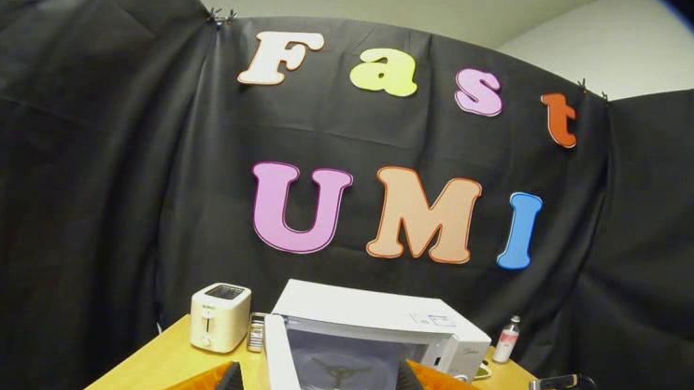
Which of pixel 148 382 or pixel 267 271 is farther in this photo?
pixel 267 271

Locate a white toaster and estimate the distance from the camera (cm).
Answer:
[220, 316], 59.3 cm

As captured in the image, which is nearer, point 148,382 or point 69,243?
point 148,382

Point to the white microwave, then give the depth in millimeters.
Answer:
[378,329], 445 millimeters

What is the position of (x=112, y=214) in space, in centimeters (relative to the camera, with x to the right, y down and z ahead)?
(-63.1, 3.4, 62.8)

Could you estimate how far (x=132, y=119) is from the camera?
66.2 cm

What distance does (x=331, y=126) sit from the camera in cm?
93.0

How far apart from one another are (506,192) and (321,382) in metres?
0.842

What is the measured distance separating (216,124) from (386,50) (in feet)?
2.184

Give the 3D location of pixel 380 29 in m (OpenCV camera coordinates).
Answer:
(0.143, -0.737, 0.992)

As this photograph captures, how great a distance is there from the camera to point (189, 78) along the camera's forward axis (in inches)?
34.08

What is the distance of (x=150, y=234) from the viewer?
78.7cm

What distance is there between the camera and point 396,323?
1.564ft

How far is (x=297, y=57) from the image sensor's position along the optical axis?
963 mm

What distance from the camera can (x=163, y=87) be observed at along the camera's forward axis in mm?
777

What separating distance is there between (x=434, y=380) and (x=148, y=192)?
3.033ft

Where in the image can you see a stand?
(556, 383)

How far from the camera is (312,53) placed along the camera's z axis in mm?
964

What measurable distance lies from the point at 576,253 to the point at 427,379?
115.9 cm

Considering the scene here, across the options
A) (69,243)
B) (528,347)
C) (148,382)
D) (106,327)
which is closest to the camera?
(148,382)
